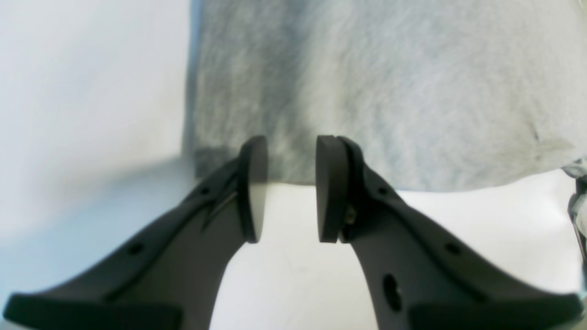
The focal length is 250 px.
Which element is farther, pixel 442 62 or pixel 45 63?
pixel 442 62

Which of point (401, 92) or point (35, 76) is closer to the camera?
point (35, 76)

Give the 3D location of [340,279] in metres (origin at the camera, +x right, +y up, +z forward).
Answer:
(0.023, -0.062, 0.137)

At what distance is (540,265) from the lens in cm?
20.6

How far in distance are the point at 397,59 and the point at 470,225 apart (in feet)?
0.427

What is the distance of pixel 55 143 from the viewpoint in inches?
3.79

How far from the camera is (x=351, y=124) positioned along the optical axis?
14.8 cm

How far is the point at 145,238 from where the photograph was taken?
6.1cm

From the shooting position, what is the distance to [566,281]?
0.715 feet

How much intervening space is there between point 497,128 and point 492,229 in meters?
0.082

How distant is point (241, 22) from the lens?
0.126 meters

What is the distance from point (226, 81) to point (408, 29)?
0.136 m

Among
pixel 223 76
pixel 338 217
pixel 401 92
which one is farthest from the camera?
pixel 401 92

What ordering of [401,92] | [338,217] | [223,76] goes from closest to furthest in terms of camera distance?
1. [338,217]
2. [223,76]
3. [401,92]

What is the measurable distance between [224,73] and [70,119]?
6.5cm

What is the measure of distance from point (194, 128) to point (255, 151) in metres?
0.040

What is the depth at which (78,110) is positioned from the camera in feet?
0.327

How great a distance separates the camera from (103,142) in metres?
0.102

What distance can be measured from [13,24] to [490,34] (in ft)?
1.005

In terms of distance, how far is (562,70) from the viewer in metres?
0.256

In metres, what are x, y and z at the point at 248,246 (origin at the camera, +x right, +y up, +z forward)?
(-0.024, -0.038, 0.121)

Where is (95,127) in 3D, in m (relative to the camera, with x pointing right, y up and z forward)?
(-0.083, 0.016, 0.102)

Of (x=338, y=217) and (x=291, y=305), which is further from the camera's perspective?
(x=291, y=305)
